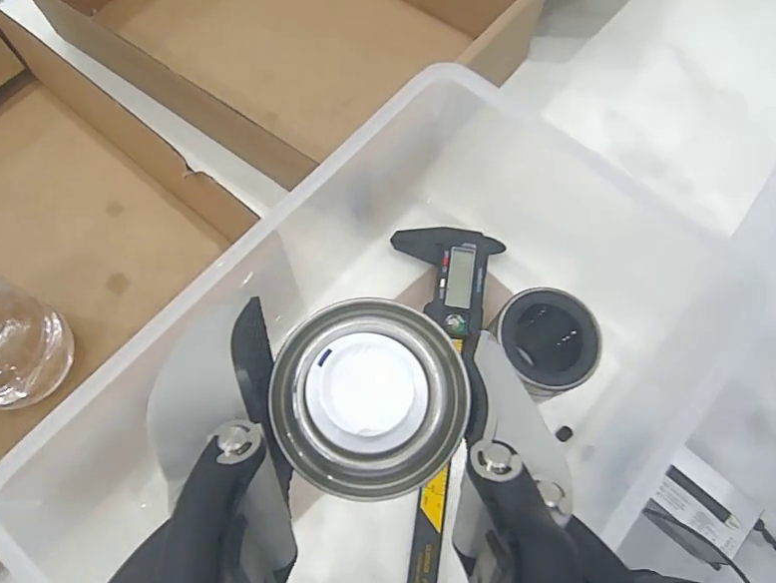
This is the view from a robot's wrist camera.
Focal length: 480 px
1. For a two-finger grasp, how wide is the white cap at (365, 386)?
About 2.8 cm
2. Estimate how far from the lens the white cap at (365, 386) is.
About 10.9 cm
